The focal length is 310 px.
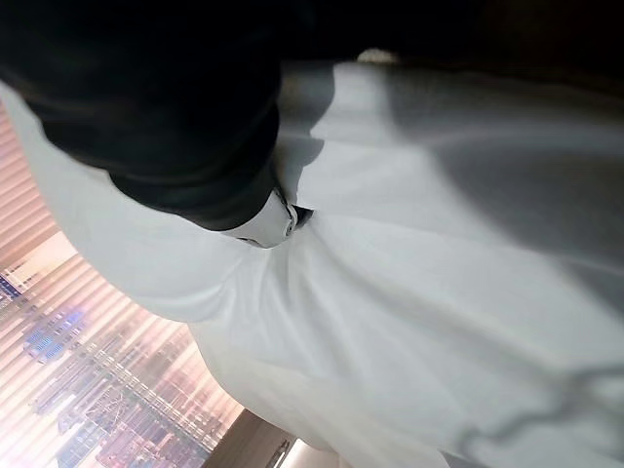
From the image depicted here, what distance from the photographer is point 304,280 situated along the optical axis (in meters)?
0.128

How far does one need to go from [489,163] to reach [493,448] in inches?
4.19

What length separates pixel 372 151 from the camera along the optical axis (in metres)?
0.080

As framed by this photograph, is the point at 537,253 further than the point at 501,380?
No

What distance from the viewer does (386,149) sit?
0.079 meters

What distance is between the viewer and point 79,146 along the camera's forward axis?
0.062 m

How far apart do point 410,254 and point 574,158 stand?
0.043 metres

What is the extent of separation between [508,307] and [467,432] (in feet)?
0.194

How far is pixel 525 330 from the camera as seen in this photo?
93 millimetres

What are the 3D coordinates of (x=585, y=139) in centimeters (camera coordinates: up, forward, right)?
(2.2, 6.3, 5.9)

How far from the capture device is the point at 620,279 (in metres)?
0.073

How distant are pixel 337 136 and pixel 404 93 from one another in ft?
0.058

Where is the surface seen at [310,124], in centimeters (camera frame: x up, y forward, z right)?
(3.1, 7.7, 0.3)

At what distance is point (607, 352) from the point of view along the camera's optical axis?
77mm

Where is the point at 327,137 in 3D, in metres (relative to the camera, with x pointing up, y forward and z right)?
(0.028, 0.079, 0.008)

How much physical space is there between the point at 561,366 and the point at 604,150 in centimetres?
6.1

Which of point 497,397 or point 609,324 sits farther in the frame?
point 497,397

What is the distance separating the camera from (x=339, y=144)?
3.15 inches

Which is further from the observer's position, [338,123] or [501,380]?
[501,380]

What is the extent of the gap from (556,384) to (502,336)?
1.8cm

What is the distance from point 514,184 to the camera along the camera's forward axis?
0.239 ft
